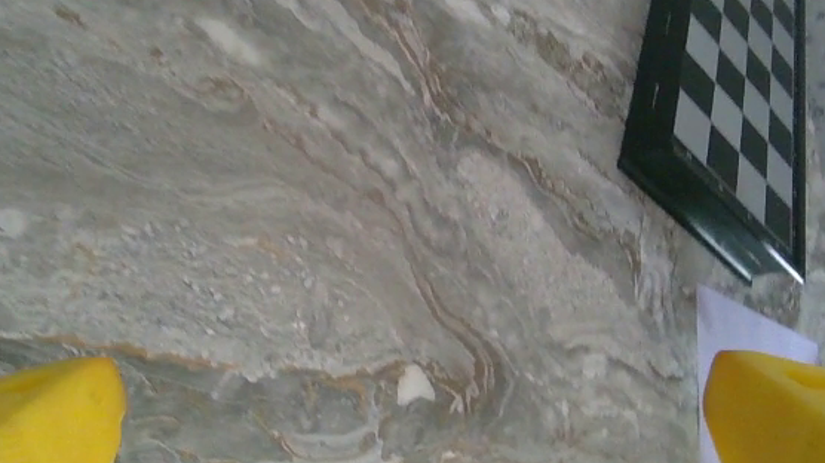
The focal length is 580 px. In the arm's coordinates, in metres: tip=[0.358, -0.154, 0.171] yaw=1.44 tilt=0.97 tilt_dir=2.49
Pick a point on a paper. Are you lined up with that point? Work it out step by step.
Paper: at (729, 327)
Spot straight below the gripper: (164, 383)
Error right in the picture ≈ 0.412 m
Error up in the picture ≈ 0.040 m
Picture right, in the arm's axes = (cos(yaw), sin(yaw)) = (cos(1.44), sin(1.44)) = (0.130, 0.991)
Picture up, in the arm's axes = (-sin(yaw), cos(yaw)) = (-0.991, 0.130)
Move = error right × picture right + error up × picture up = 0.412 × (0.130, 0.991) + 0.040 × (-0.991, 0.130) = (0.014, 0.413) m
Target = tip + move = (0.358, -0.154) + (0.014, 0.413) = (0.372, 0.259) m
Distance to move = √(0.014² + 0.413²) = 0.413 m
Lined up (within 0.02 m)? 0.413 ≥ 0.02, so no
